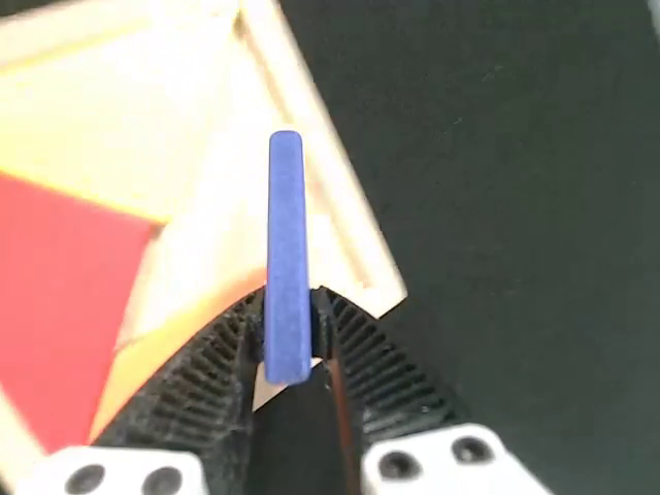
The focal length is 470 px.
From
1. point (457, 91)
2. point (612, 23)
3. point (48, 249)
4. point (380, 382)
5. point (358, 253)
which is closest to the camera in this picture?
point (380, 382)

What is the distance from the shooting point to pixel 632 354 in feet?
0.856

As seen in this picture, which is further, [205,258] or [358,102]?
[358,102]

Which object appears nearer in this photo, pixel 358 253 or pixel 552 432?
pixel 358 253

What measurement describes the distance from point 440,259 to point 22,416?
15.8cm

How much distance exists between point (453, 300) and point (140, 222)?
0.134 metres

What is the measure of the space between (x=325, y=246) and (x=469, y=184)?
0.278 ft

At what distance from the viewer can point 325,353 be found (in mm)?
114

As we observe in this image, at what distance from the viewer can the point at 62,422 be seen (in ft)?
0.413

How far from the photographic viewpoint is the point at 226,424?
0.278 feet

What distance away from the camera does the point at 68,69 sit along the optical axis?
131 millimetres

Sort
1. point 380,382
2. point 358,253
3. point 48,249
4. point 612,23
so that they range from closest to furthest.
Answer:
point 380,382 → point 48,249 → point 358,253 → point 612,23

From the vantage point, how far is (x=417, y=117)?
0.661 ft

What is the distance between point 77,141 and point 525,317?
0.658 ft

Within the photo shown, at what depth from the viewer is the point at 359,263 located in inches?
7.00

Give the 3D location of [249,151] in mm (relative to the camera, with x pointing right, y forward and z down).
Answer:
(-25, 156, -30)

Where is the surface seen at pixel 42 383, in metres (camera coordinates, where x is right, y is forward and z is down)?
(-0.074, 0.124, 0.038)

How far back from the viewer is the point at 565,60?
0.251 metres

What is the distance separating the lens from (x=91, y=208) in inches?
5.14

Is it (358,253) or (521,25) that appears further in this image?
(521,25)

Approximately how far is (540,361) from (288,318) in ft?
0.543

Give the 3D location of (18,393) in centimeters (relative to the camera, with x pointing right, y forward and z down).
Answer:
(-7.9, 12.1, 4.0)

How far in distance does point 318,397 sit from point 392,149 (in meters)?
0.102
